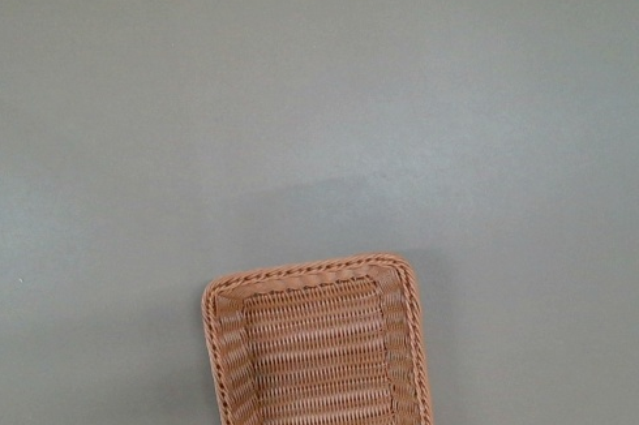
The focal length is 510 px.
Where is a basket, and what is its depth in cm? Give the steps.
Location: (316, 348)
Edges: (222, 417), (428, 387)
Size in the image = √((428 - 222)² + (417 - 387)²) = 208 px
True size ≈ 23.5 cm
Distance from the camera = focal length · true size / size in the image = 510 · 23.5 / 208 = 57.6 cm
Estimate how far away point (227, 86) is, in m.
0.593
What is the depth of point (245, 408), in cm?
59.7
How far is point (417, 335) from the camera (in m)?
0.571
